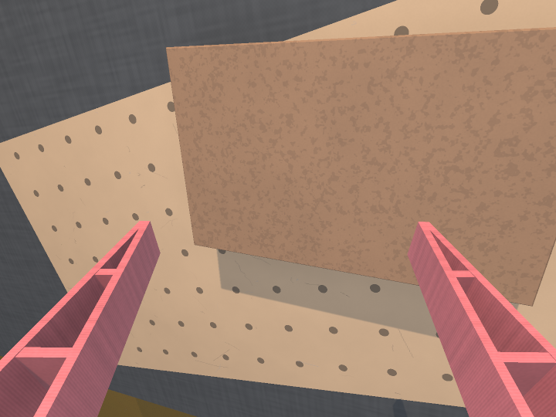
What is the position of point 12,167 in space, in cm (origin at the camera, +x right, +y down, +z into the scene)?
(-25.4, -3.9, 31.7)

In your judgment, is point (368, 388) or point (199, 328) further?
point (199, 328)

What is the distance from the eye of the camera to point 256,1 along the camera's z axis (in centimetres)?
18.4

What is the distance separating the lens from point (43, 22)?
9.43 inches

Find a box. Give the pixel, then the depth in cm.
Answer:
(374, 150), 16.2 cm

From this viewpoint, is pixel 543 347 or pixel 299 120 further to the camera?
pixel 299 120

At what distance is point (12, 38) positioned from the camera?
0.256 m

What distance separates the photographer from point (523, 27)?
14.8cm

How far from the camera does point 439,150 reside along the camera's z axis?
0.152m

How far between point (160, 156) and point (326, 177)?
5.40 inches

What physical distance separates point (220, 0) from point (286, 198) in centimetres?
12.0

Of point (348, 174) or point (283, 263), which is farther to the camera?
point (283, 263)

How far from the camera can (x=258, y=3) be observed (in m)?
0.184

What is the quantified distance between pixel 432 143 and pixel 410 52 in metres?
0.041

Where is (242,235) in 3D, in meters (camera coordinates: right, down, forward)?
(-0.022, 0.017, 0.211)

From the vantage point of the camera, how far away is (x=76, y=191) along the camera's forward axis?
0.298 m

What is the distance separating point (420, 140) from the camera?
15.3 cm

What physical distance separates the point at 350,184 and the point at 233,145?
0.069 metres
